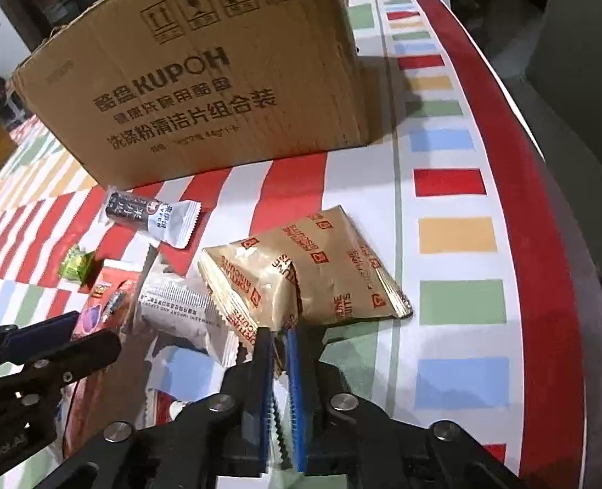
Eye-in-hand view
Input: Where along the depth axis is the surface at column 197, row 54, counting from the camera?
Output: 0.156 metres
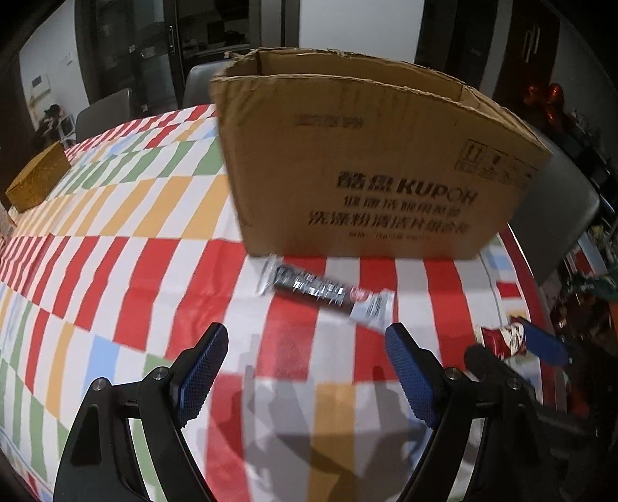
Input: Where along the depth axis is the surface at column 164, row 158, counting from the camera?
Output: 0.309 metres
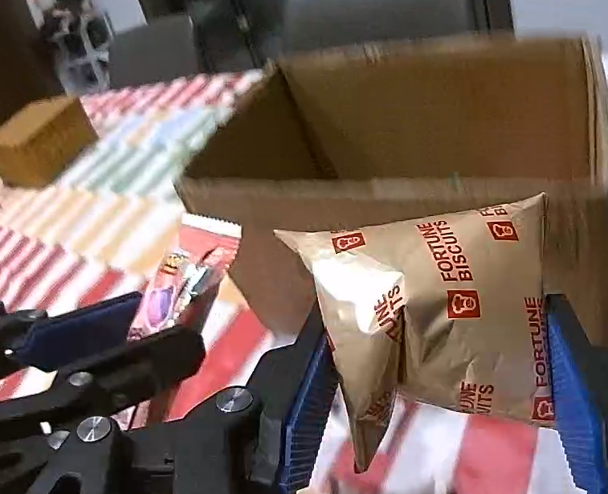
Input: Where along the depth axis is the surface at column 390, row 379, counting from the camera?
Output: 0.101 metres
